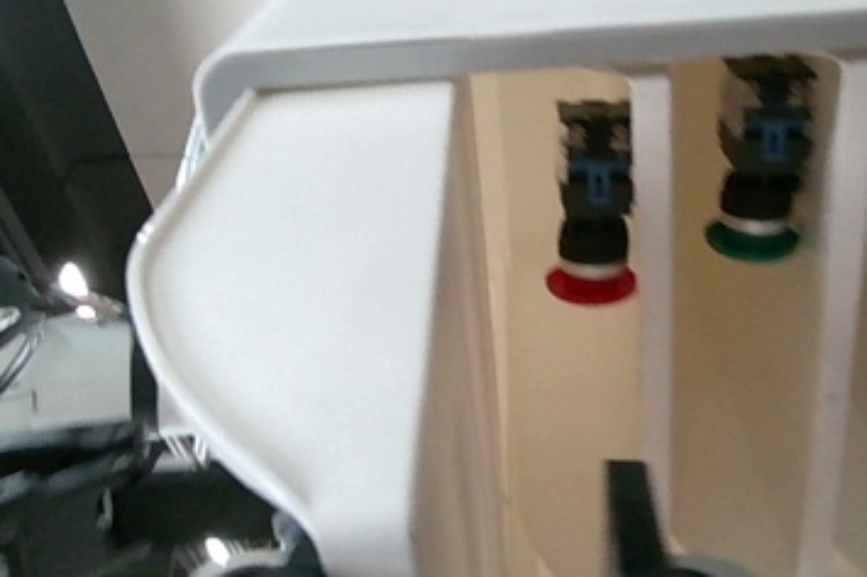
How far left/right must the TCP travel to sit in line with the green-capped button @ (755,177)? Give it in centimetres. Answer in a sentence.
Lining my fingers up with the green-capped button @ (755,177) takes a sideways move of 9.2 cm to the right.
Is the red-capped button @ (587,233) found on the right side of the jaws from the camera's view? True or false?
True.
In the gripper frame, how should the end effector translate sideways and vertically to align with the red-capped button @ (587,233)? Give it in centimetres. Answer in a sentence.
The in-plane displacement from the gripper axis to the red-capped button @ (587,233) amounts to 2.7 cm to the right and 2.5 cm up.
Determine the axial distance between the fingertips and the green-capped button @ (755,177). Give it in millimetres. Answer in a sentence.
The green-capped button @ (755,177) lies ahead of the gripper tips, along the gripper axis, by 212 mm.
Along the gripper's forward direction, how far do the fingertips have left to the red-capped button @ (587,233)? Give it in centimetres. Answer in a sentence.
In the gripper's forward direction, the gap from the tips to the red-capped button @ (587,233) measures 21.3 cm.
